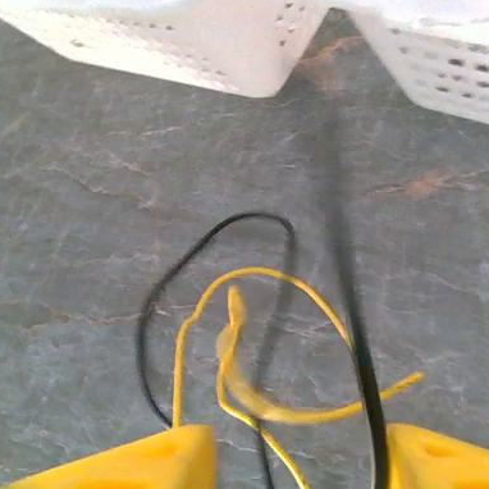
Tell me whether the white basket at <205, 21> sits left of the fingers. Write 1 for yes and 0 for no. 1
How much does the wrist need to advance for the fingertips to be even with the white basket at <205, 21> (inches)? ~6.5 in
